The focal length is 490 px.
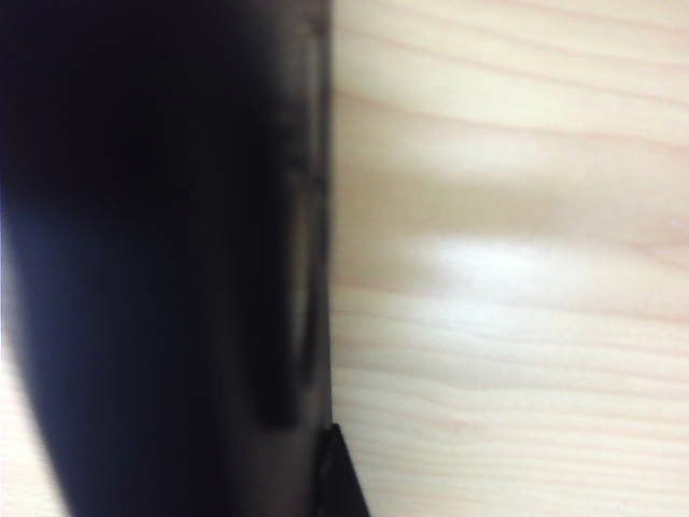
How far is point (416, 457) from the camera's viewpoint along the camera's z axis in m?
0.130

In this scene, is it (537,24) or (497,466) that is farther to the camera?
(497,466)

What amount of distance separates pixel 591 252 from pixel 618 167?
1.9cm

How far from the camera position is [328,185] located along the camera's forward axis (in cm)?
10.0

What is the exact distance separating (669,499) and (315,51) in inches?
5.79

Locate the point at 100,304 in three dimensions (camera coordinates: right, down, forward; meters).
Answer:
(-0.058, 0.011, 0.115)

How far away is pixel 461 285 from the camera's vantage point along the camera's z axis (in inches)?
4.31

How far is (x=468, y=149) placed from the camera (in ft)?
0.318

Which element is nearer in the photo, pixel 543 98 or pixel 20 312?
pixel 543 98

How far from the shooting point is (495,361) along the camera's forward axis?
11.7 cm

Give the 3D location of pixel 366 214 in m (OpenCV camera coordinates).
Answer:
(0.003, -0.009, 0.103)

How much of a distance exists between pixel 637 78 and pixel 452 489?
0.358 ft

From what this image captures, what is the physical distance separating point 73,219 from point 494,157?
0.293 feet

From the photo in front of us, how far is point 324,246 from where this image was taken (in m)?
0.106

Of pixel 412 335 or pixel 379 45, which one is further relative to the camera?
pixel 412 335

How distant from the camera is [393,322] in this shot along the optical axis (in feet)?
0.373

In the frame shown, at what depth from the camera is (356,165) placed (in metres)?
0.099

